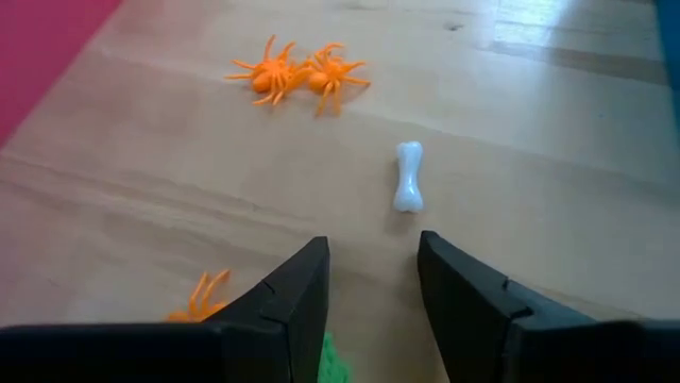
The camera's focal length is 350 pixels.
Which of the white bone or the orange spider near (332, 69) survives longer if the picture is cropped downward from its top?
Answer:
The white bone
Treated as a south-up map, would the orange spider lie to the north of the white bone?
Answer:
No
